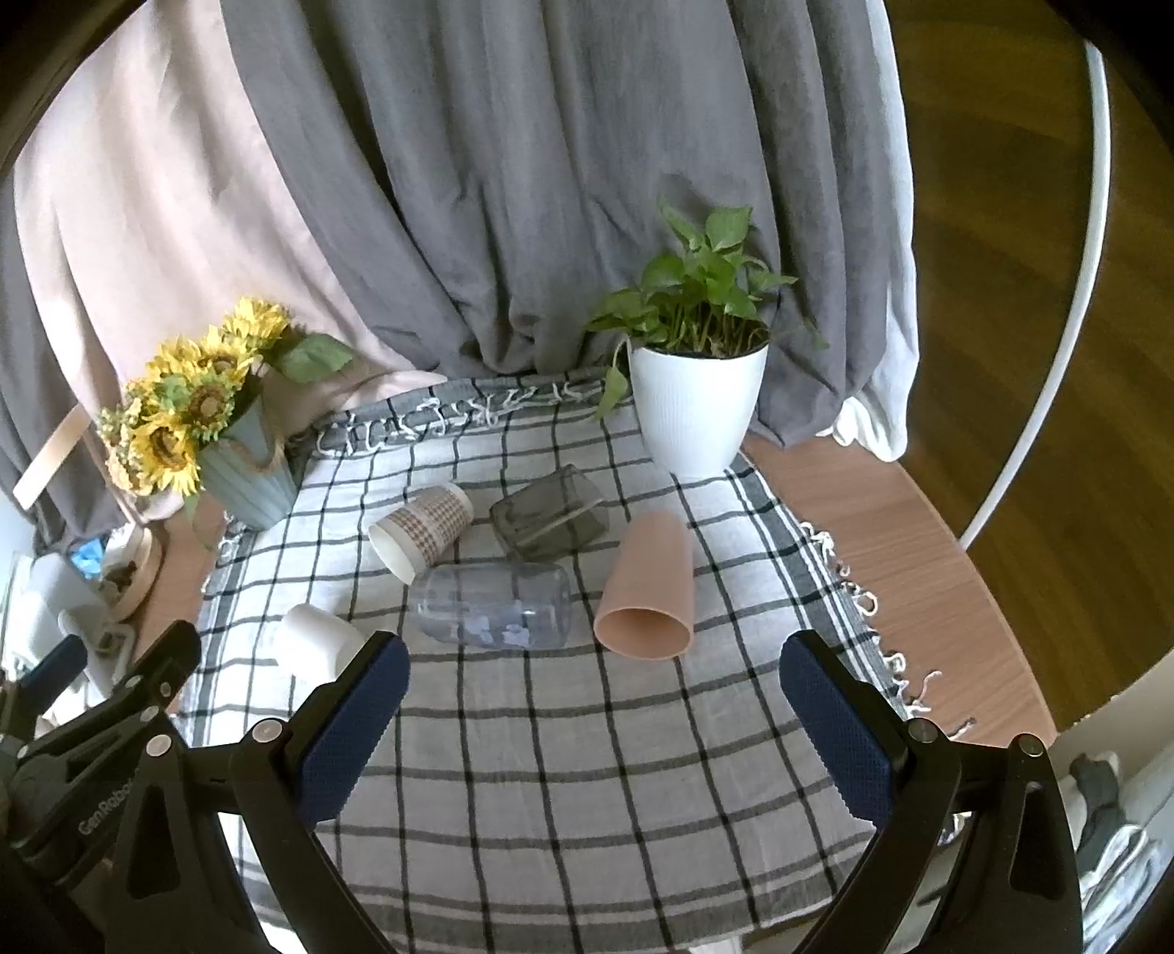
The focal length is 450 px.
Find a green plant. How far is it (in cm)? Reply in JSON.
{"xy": [707, 291], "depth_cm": 32.5}
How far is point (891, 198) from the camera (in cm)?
30.2
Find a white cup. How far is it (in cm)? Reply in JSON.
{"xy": [320, 637], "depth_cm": 31.3}
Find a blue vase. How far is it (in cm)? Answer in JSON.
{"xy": [246, 481], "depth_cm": 43.0}
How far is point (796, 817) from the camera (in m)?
0.242
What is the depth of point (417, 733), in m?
0.312
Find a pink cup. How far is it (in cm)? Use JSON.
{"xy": [650, 588], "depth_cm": 31.8}
